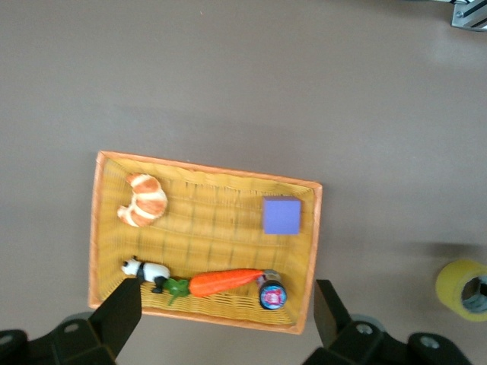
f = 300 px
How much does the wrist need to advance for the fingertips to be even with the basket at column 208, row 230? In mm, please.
412
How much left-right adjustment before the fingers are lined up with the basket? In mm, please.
63 to the left
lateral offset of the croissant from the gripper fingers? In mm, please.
163 to the left
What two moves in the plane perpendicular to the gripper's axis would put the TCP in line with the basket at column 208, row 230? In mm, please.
63 to the left, 61 down
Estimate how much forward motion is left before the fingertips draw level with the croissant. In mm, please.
357
